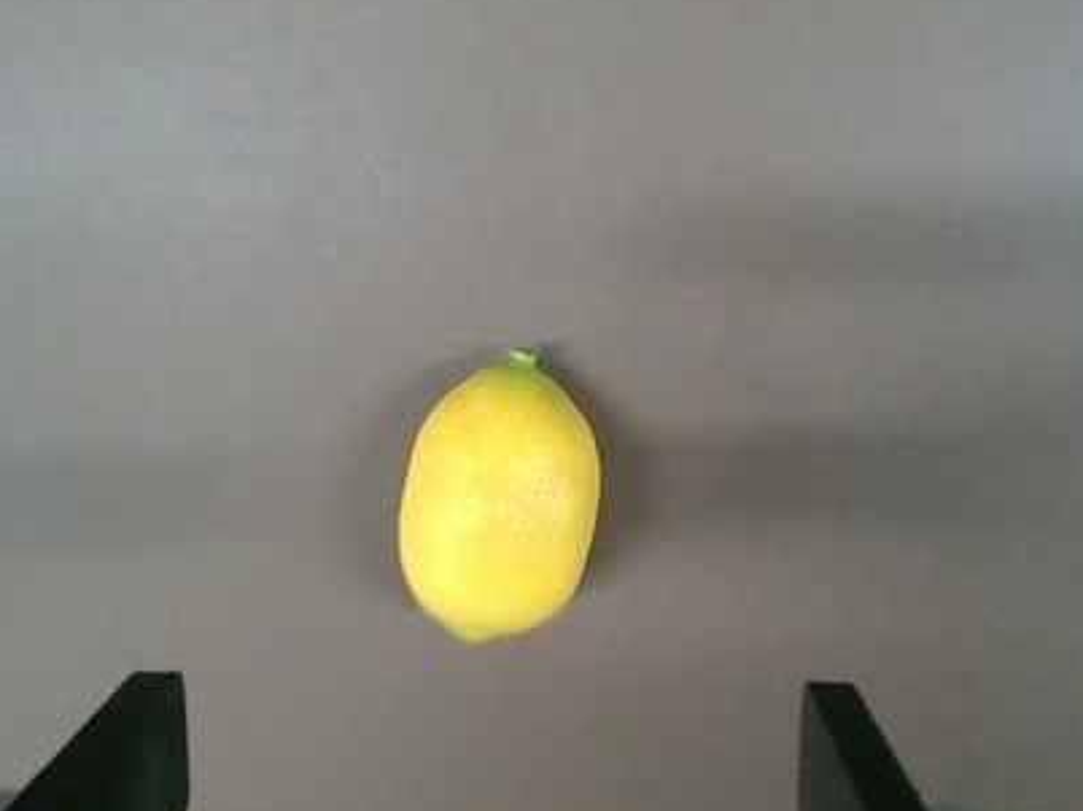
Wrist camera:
Q1. Find the true width of the lemon. Use inches.
A1. 2.4 in

Q2. The lemon length? Use inches.
A2. 3.7 in

